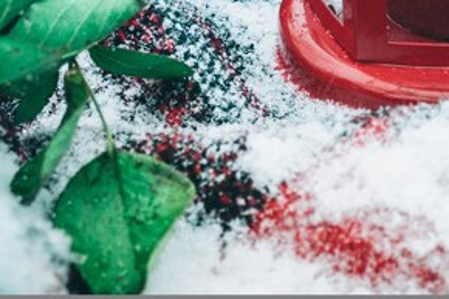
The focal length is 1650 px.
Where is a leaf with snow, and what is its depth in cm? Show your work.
Location: (121, 217)
Opposite edges: (89, 285), (149, 157)
Span in the image = sqrt((149 - 89)^2 + (285 - 157)^2) = 141 px
Actual span: about 4.1 cm
Distance = focal length * actual span / span in the image = 1650 * 4.1 / 141 = 48.0 cm
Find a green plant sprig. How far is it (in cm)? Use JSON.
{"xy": [30, 75], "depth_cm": 47.2}
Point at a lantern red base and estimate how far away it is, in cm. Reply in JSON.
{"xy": [438, 81], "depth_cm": 54.3}
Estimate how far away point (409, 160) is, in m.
0.490
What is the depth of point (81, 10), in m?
0.491
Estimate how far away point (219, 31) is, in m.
0.590
